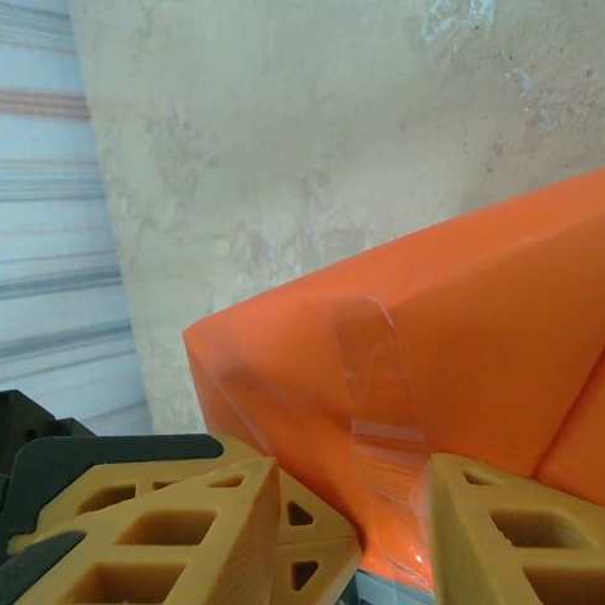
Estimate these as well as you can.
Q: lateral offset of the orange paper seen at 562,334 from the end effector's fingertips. 2.9 centimeters right.
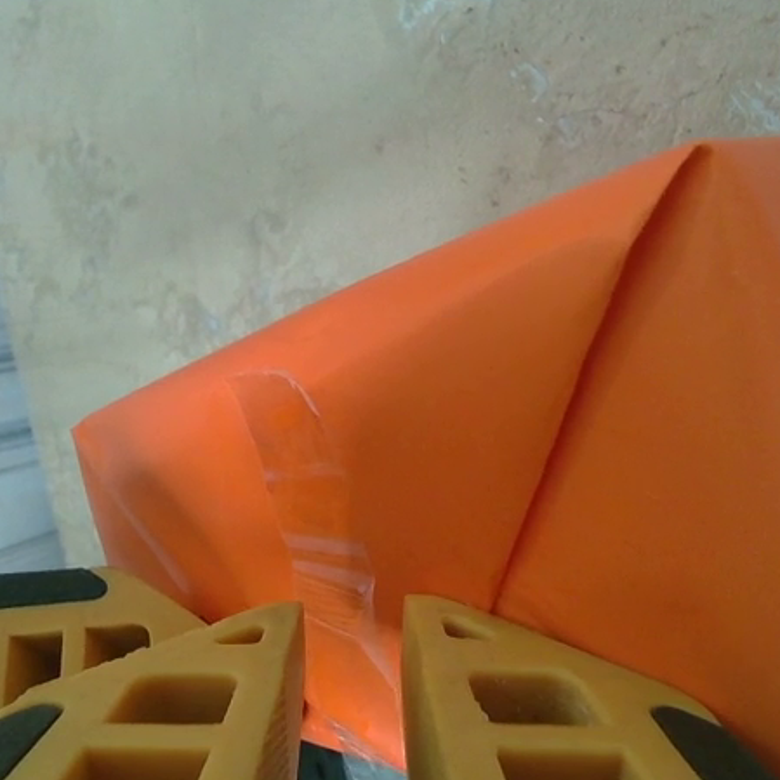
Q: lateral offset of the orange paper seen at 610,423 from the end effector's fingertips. 2.4 centimeters right.
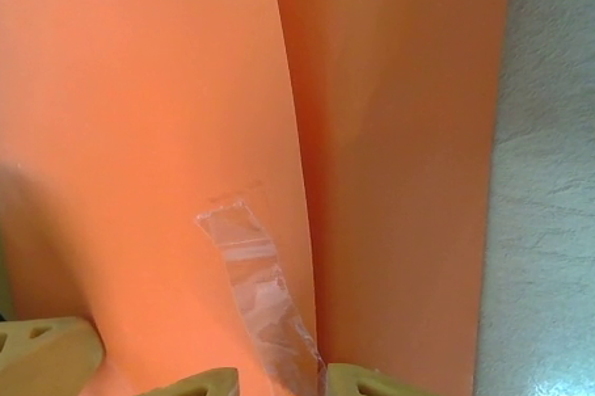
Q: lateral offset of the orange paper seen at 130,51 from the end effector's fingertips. 3.4 centimeters left.
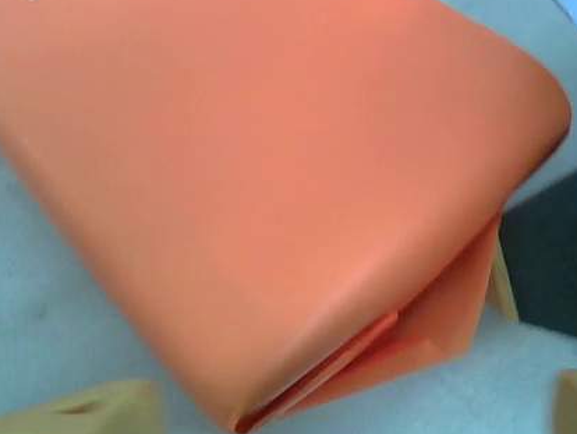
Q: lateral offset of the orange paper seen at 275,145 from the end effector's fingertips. 2.1 centimeters left.
